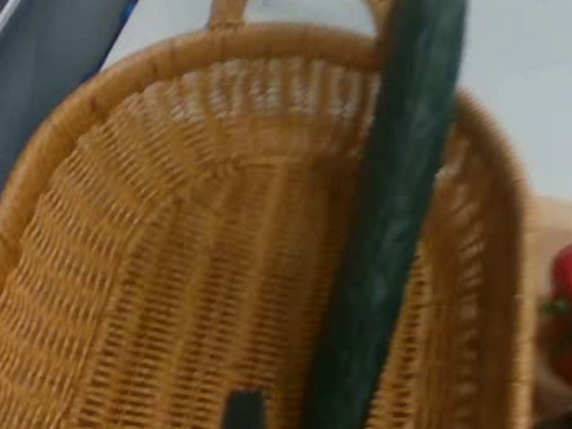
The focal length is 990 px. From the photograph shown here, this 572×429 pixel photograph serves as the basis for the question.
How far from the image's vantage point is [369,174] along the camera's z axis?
0.452m

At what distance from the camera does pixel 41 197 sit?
1.608 feet

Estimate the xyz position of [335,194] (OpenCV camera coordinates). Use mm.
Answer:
(27, -11, 541)

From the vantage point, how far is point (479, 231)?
0.488 m

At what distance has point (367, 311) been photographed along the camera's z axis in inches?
17.16

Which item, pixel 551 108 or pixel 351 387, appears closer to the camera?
pixel 351 387

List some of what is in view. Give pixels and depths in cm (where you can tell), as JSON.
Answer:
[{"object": "cucumber", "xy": [389, 210], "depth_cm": 44.2}, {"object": "basket", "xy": [86, 341]}]

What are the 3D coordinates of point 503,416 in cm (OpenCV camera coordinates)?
(9.1, 8.5, 41.2)

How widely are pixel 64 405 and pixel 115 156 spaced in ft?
0.438

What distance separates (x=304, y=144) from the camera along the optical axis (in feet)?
1.822

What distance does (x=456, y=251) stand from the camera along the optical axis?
49.8cm

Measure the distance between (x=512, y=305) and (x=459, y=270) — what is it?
55 mm

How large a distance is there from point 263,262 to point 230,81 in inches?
4.12

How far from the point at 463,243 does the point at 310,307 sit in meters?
0.084

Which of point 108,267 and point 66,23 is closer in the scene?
point 108,267

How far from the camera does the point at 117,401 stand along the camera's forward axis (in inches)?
18.94

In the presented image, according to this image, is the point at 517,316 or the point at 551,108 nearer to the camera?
the point at 517,316

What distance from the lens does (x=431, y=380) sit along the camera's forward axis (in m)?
0.469
